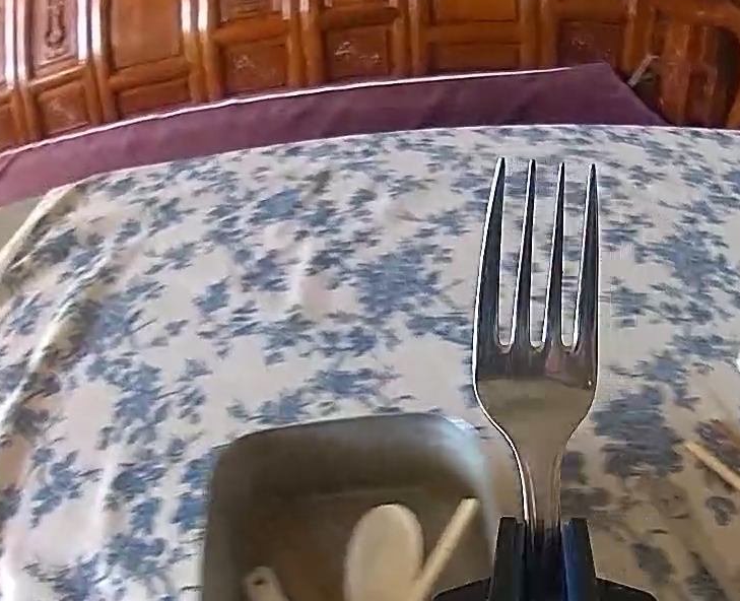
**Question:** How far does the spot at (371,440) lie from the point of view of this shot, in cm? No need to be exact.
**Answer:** Close to 28 cm.

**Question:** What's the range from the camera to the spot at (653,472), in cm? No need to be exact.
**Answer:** Roughly 29 cm from the viewpoint.

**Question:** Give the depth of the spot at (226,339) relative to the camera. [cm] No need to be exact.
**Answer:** Depth: 42 cm.

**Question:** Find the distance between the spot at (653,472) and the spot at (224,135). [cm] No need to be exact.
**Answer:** About 99 cm.

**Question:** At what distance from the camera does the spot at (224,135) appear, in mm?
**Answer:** Looks like 1098 mm.

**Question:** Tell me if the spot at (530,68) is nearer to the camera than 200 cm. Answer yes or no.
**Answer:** Yes

